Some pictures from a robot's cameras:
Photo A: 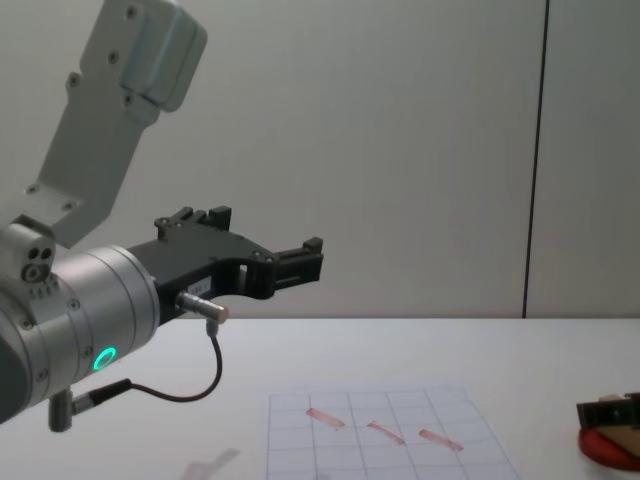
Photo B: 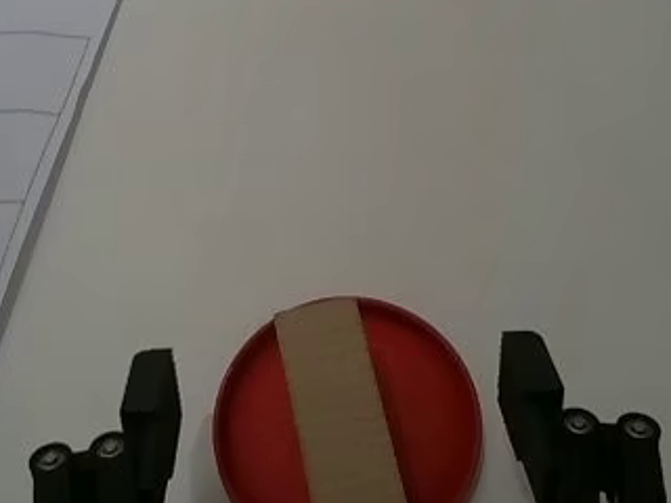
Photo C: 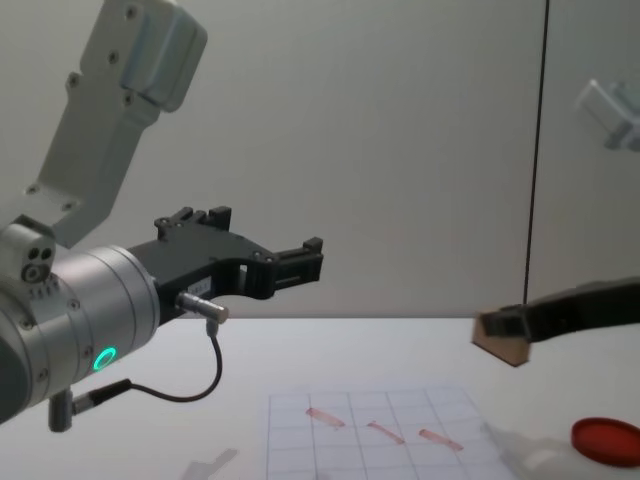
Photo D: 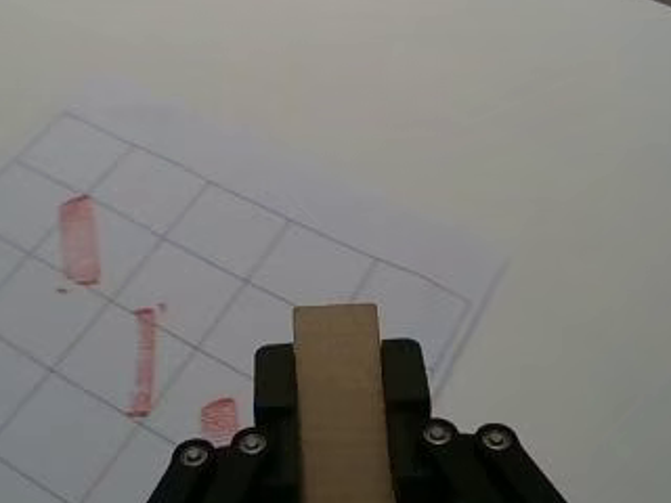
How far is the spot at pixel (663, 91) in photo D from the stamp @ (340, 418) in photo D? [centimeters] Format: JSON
{"result_cm": 27.3}
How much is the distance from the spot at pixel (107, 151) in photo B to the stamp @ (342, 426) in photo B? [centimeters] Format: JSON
{"result_cm": 12.9}
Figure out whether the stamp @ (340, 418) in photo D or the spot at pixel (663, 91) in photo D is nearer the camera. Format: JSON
{"result": "stamp @ (340, 418) in photo D"}
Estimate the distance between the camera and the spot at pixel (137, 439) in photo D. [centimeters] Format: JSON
{"result_cm": 28.4}
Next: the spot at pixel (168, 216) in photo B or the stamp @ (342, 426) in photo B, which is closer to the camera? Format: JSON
{"result": "stamp @ (342, 426) in photo B"}
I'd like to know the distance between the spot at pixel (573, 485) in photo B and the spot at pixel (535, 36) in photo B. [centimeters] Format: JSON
{"result_cm": 16.7}
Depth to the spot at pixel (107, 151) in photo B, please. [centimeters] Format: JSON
{"result_cm": 25.5}
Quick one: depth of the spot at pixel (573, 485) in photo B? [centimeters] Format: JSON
{"result_cm": 14.9}
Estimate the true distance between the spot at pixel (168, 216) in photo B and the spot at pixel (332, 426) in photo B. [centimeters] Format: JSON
{"result_cm": 9.9}
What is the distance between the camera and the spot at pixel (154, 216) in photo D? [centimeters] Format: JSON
{"result_cm": 33.0}
